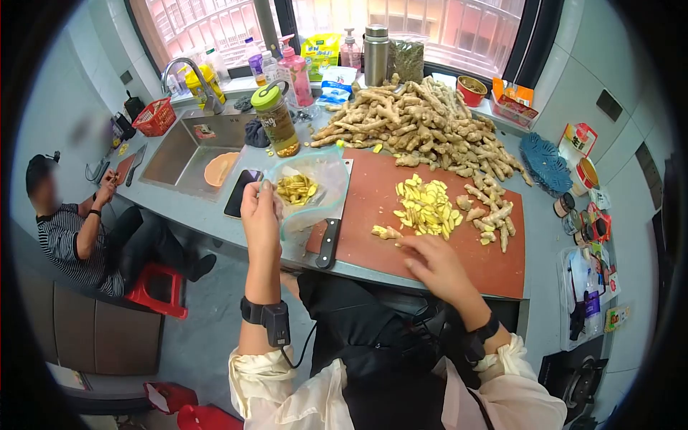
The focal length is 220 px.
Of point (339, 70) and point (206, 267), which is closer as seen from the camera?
point (339, 70)

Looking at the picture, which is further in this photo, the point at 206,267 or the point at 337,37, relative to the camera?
the point at 206,267

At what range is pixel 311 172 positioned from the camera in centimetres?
53.7

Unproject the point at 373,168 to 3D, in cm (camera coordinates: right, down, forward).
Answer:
(7.2, -10.7, 55.3)

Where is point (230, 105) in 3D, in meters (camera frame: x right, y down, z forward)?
(-0.496, -0.453, 0.782)

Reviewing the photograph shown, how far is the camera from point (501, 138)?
2.011ft

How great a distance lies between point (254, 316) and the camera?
0.909 ft

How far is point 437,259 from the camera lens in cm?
32.0

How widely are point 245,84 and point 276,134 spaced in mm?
496

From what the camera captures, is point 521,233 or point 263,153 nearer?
point 521,233

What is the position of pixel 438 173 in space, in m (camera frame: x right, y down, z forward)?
(0.243, -0.096, 0.530)

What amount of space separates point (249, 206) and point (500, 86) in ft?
2.996

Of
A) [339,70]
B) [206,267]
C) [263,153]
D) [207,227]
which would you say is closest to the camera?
[207,227]

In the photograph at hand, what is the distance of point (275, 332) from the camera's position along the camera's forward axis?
0.256 m

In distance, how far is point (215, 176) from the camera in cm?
82.2

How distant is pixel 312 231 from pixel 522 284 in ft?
1.745

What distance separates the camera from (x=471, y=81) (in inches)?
24.04

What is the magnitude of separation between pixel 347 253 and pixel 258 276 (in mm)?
214

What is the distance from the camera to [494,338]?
0.883 feet

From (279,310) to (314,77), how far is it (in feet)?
2.520

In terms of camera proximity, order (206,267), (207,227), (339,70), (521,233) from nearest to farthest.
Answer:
(521,233) < (207,227) < (339,70) < (206,267)

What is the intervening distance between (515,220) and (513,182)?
0.467 ft

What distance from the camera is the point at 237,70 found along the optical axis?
0.817 metres
